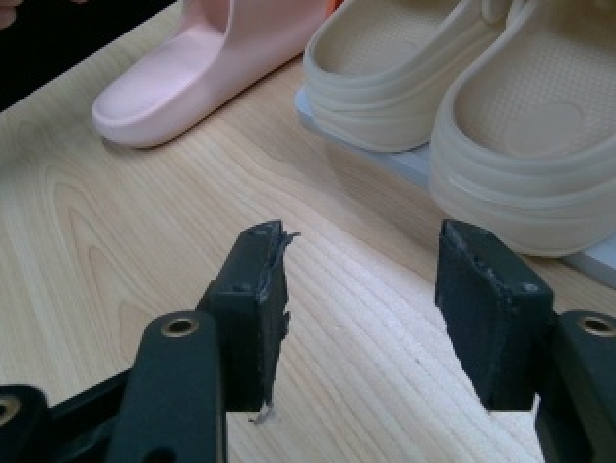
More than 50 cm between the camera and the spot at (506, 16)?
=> No.
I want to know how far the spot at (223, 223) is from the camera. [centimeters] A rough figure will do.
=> 26 cm.
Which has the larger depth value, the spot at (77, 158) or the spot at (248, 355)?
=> The spot at (77, 158).
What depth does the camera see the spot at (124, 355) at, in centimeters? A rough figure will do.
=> 23 cm.
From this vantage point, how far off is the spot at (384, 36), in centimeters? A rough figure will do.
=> 25 cm.
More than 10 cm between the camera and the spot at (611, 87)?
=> Yes.
